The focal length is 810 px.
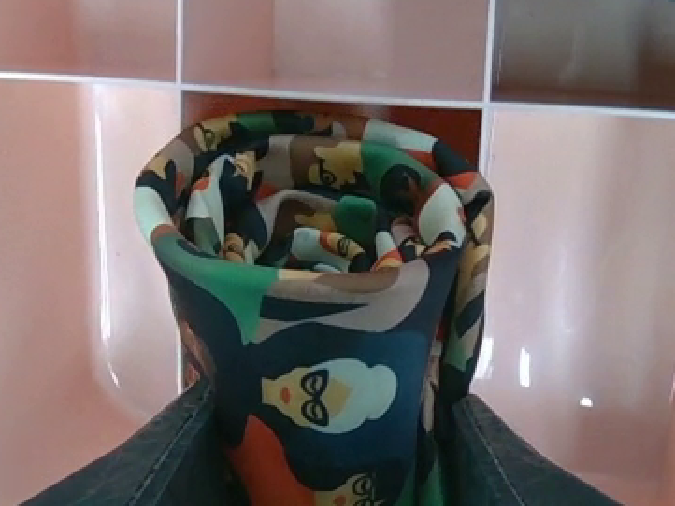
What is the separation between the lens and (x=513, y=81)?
206mm

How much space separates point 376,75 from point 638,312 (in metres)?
0.095

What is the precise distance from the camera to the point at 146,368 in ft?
0.822

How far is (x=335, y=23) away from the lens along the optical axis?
213 millimetres

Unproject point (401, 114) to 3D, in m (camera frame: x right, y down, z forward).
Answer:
(0.013, -0.028, 0.165)

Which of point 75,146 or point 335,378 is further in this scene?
point 75,146

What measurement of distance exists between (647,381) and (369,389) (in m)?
0.137

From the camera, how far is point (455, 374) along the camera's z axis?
0.422 ft

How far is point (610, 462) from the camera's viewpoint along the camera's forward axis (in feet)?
0.748

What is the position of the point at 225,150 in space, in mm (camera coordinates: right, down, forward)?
(-19, -17, 137)

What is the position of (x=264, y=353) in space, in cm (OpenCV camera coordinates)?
(-1.0, 1.4, 10.9)

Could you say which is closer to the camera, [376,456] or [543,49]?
[376,456]

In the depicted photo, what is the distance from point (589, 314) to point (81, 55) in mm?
156

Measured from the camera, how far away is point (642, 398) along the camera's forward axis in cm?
22.2

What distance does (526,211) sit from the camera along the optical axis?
0.217 m

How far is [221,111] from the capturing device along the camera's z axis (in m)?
0.173

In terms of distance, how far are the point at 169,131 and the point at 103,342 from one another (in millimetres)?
69

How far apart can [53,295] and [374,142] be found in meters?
0.127

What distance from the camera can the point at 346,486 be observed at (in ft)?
0.389

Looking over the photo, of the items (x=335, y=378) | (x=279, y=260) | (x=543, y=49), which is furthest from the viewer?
(x=543, y=49)

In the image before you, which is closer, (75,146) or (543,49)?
(543,49)

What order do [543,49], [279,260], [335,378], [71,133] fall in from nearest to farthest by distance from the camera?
[335,378], [279,260], [543,49], [71,133]
